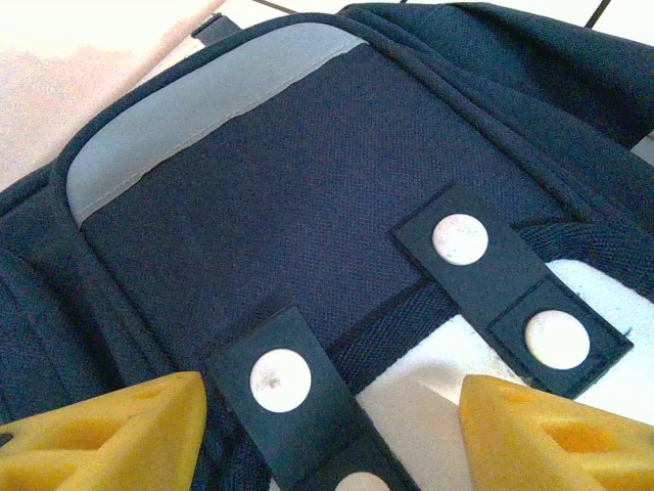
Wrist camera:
Estimate depth: the point at (100, 301). (Unit: centimeters) Reply in plain English.
The point at (100, 301) sits 11.6 centimetres from the camera.

Depth check: which is nearer the camera, the point at (81, 59) or the point at (451, 204)? Reply in plain English.
Of the point at (81, 59) and the point at (451, 204), the camera is closer to the point at (451, 204).

camera to the point at (552, 361) distance pls
(Unit: centimeters) Reply in plain English.
The range from the camera to the point at (552, 361) is 9.5 centimetres.

The point at (212, 310): less than 4 centimetres from camera?
no

The point at (543, 304): more than 16 centimetres from the lens or not?
no

How far back from the lens is the point at (330, 403) in centimeters? Reply in plain English.
Relative to the camera, the point at (330, 403) sits at a depth of 9.4 centimetres.

